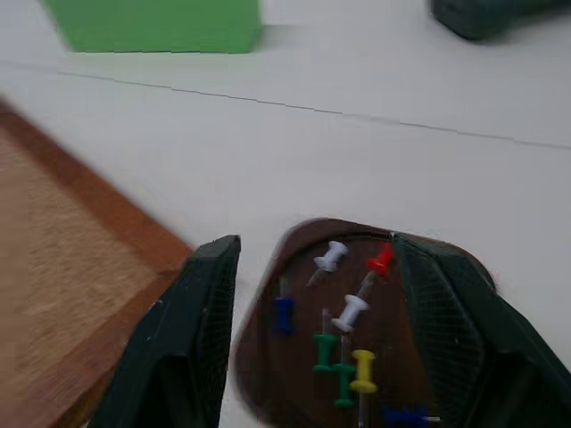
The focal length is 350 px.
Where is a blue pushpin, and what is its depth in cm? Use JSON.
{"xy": [282, 302], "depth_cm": 14.7}
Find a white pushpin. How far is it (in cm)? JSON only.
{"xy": [327, 262], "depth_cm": 15.7}
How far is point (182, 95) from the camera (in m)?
0.272
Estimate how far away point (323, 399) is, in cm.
12.5
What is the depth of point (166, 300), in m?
0.069
